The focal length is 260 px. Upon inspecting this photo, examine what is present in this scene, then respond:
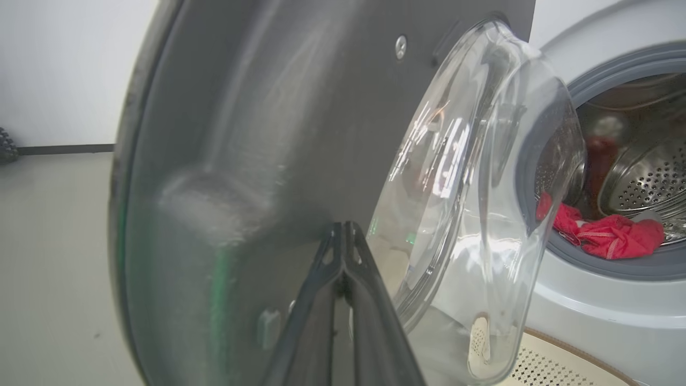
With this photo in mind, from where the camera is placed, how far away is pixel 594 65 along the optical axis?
13.04 inches

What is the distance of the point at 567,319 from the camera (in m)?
0.477

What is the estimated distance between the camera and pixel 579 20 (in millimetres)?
311

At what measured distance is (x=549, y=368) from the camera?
52.2 centimetres

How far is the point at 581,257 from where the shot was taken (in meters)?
0.440

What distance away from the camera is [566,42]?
0.337 m

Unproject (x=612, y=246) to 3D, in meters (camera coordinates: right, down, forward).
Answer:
(0.459, 0.066, 0.424)

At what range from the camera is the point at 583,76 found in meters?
0.343

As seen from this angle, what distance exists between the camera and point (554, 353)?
50.7 centimetres

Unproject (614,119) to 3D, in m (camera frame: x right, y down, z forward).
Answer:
(0.411, -0.133, 0.373)

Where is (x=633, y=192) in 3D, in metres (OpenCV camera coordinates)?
(0.478, -0.025, 0.406)

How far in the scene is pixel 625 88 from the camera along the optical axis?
32.8cm
